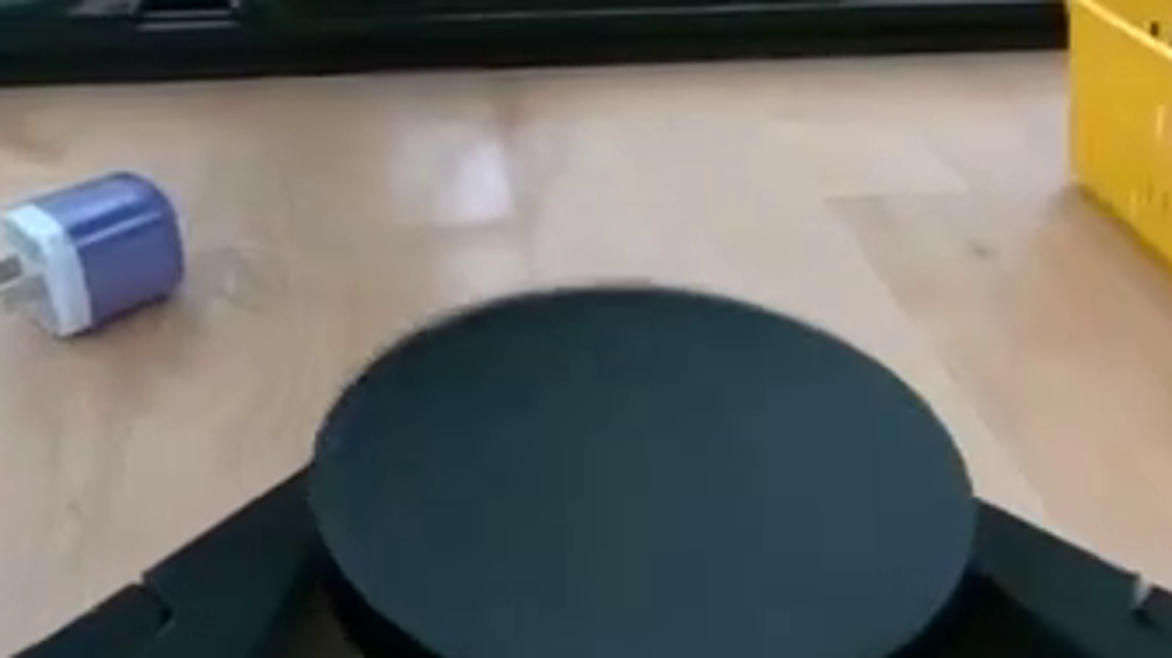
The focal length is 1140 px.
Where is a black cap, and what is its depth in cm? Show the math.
Pixel: (641, 491)
Edges: (315, 455), (943, 612)
Span in the image = √((943 − 315)² + (612 − 455)²) = 647 px
Actual span ≈ 4.3 cm
Depth = focal length × actual span / span in the image = 1140 × 4.3 / 647 = 7.6 cm
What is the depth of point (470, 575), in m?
0.072
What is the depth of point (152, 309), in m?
0.289
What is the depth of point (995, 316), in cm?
28.4
